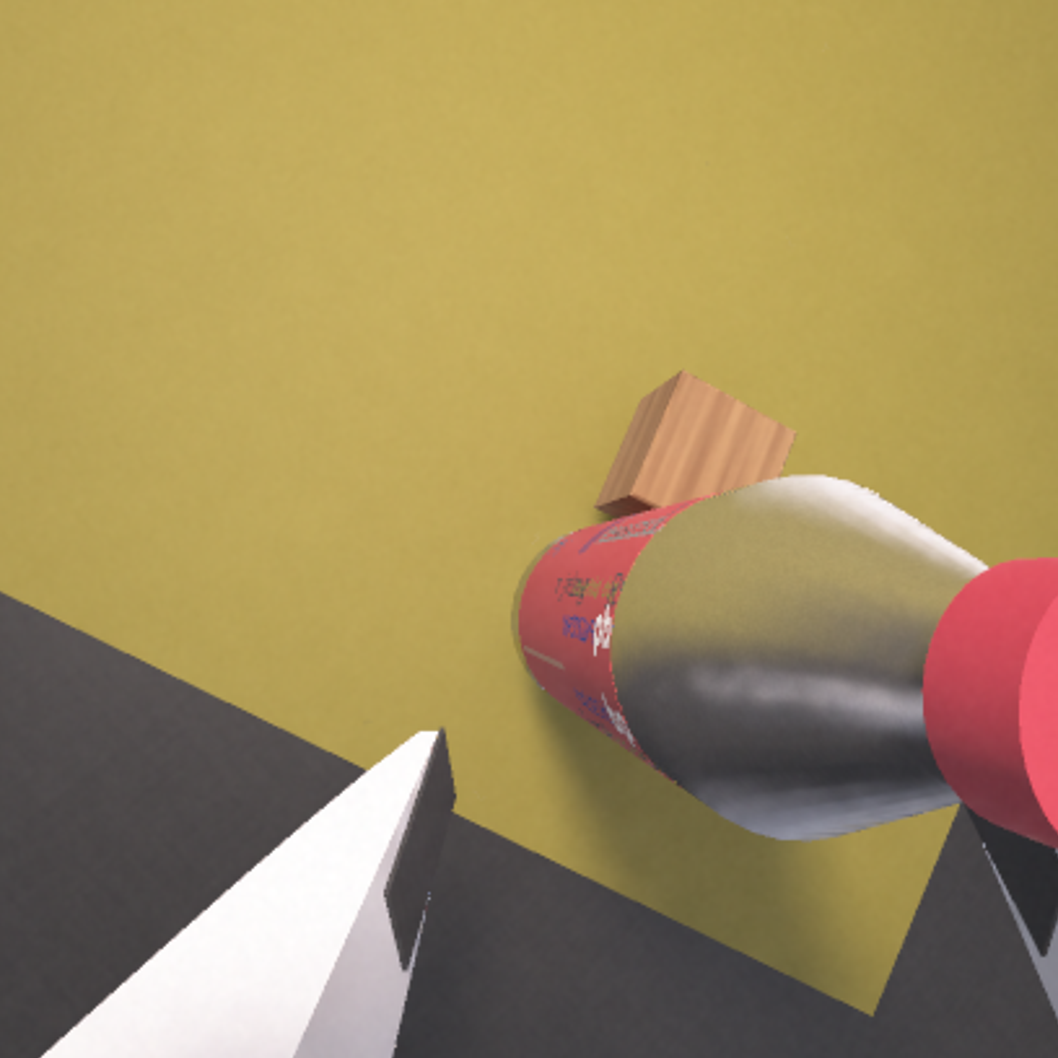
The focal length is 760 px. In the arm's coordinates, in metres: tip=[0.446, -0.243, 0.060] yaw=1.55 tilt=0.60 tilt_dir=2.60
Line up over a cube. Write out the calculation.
Cube: at (691, 449)
Where the gripper would land if lowered straight down: (691, 748)
Gap right in the image ≈ 0.032 m
Gap up in the image ≈ 0.069 m
Image right, in the arm's axes = (cos(yaw), sin(yaw)) = (cos(1.55), sin(1.55)) = (0.021, 1.000)
Image up, in the arm's axes = (-sin(yaw), cos(yaw)) = (-1.000, 0.021)
Move = gap right × image right + gap up × image up = 0.032 × (0.021, 1.000) + 0.069 × (-1.000, 0.021) = (-0.068, 0.033) m
Goal = tip + move = (0.446, -0.243) + (-0.068, 0.033) = (0.378, -0.210) m
Distance to move = √((-0.068)² + 0.033²) = 0.076 m
Already lined up (within 0.02 m)? 0.076 ≥ 0.02, so no
